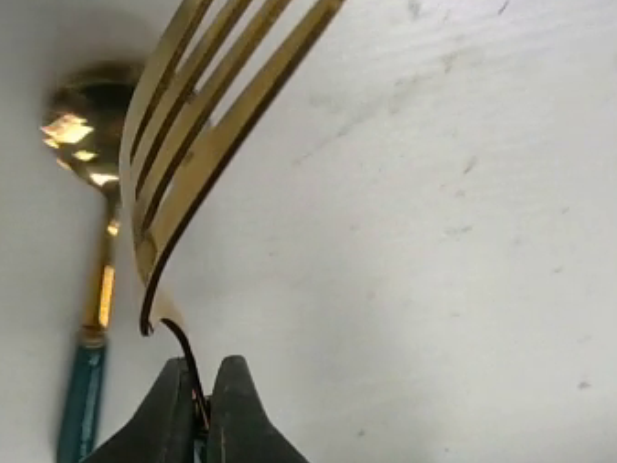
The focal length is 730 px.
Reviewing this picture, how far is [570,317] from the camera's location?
27.1cm

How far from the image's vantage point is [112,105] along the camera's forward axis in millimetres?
177

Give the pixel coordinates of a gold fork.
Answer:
(224, 72)

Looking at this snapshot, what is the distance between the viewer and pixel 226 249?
22.2 centimetres

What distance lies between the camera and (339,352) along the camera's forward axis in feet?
0.868

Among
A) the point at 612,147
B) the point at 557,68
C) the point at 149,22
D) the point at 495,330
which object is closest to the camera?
the point at 149,22

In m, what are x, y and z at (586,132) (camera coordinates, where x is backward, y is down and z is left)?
(-0.215, -0.028, -0.078)

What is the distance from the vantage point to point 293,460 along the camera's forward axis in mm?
90

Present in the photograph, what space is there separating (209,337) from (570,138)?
0.129 metres

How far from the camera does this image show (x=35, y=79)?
0.174m

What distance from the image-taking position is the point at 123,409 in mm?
268

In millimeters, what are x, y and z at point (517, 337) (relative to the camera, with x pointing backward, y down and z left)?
(-275, 40, -77)

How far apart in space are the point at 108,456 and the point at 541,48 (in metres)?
0.154

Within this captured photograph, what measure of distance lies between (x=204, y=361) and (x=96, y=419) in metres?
0.049

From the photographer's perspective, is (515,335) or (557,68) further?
(515,335)

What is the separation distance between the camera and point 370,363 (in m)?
0.272

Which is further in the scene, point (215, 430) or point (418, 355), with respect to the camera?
point (418, 355)

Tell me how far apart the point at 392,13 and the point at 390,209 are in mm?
62
